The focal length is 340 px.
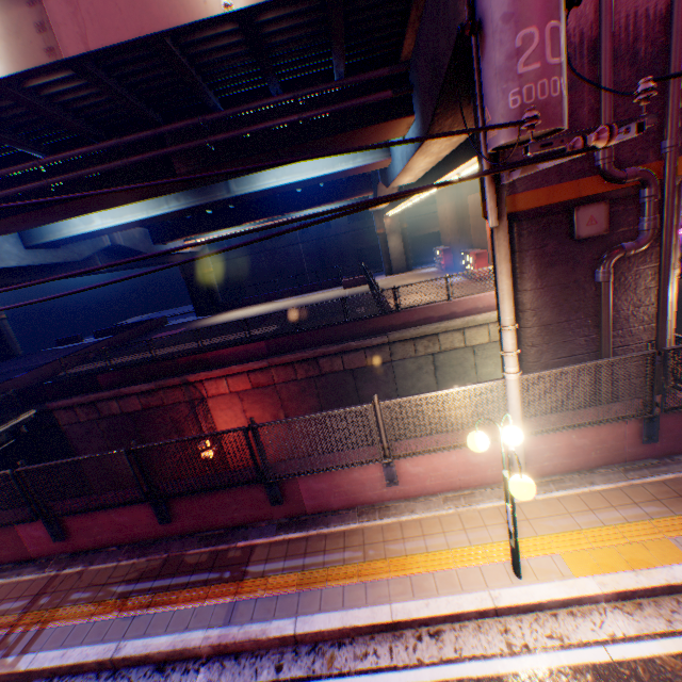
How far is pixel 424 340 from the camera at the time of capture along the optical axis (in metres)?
16.6

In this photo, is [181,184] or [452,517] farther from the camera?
[181,184]

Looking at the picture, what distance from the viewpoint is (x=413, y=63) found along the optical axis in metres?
8.67

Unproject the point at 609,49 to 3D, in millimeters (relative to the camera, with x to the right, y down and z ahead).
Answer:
(4280, -4654, 5445)

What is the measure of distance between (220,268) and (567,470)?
161 feet

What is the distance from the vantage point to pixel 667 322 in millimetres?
7105

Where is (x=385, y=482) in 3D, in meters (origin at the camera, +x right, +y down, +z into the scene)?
(0.84, 2.69, 6.50)

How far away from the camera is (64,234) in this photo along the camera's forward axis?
1605 centimetres

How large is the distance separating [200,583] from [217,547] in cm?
71

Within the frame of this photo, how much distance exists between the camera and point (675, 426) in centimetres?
605

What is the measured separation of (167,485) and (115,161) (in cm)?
953

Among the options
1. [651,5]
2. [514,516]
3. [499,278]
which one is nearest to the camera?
[514,516]

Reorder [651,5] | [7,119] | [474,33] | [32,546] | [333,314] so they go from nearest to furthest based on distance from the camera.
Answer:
[474,33]
[651,5]
[32,546]
[7,119]
[333,314]

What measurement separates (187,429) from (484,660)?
57.2 feet

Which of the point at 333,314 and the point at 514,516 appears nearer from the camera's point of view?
the point at 514,516

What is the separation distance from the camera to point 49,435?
1864cm

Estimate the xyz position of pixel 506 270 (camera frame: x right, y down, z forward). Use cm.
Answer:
(245, -105, 504)

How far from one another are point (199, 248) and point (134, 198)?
81.6ft

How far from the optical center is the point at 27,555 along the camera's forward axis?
7219 millimetres

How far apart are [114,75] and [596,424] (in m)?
12.1

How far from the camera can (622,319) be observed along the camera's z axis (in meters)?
7.03

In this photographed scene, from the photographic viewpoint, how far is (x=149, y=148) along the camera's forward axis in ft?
32.9
